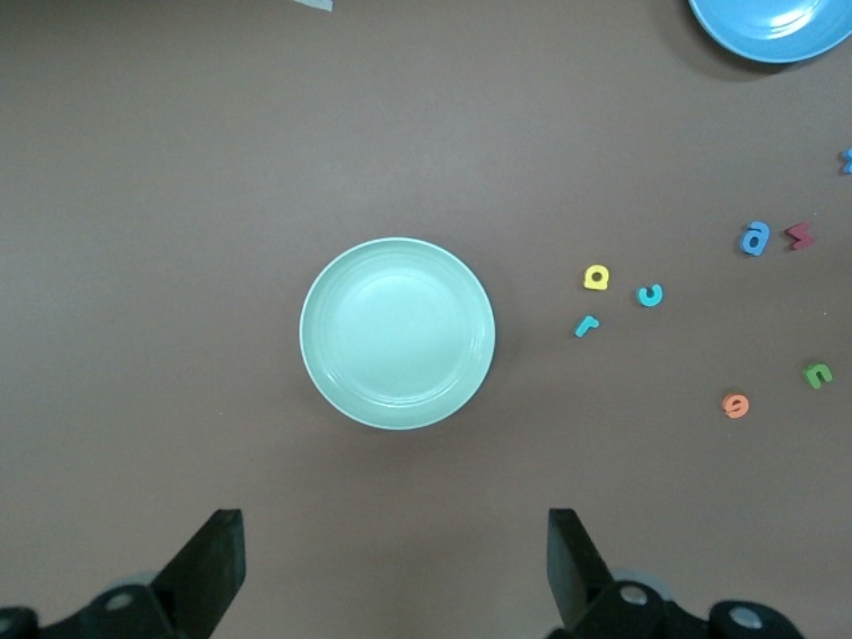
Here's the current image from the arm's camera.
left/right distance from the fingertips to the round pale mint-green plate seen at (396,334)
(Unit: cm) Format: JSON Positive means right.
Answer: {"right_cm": -2.6}
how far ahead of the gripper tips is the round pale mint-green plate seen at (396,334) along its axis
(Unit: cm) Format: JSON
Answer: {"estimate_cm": 38.1}
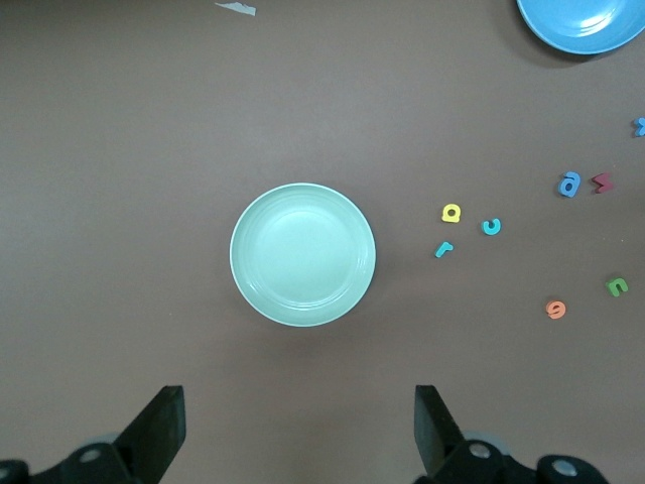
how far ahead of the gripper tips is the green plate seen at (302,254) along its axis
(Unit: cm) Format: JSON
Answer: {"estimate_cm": 38.8}
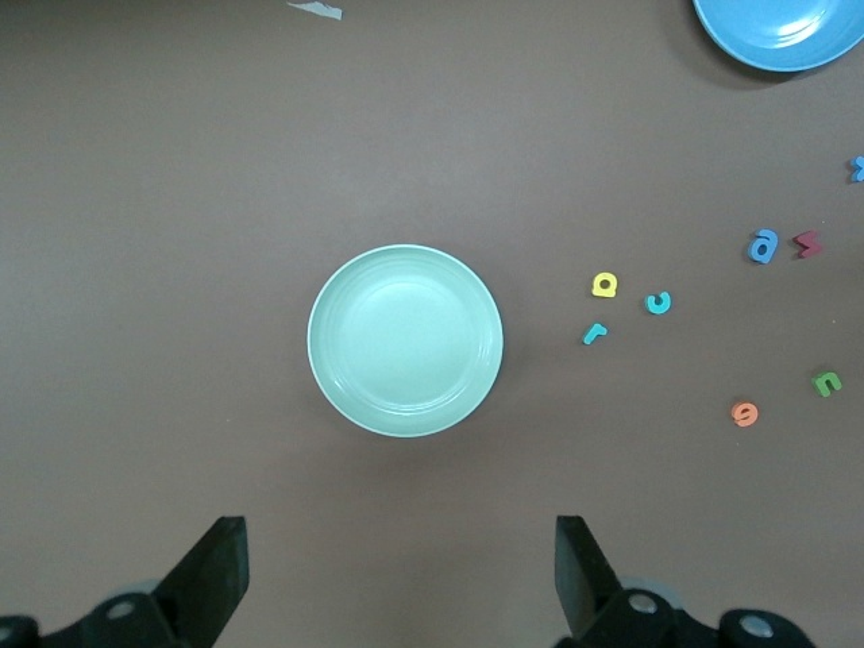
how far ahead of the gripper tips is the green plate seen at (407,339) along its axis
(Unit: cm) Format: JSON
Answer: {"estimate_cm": 38.8}
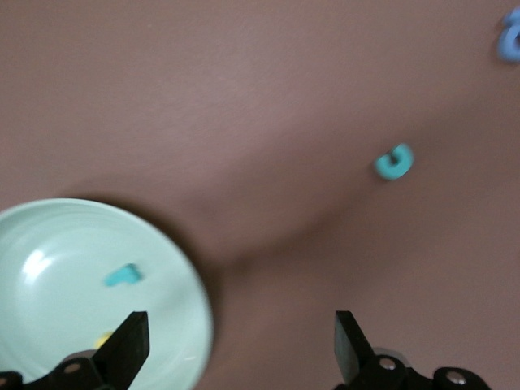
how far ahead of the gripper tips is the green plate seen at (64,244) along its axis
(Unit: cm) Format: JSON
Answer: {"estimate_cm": 8.5}
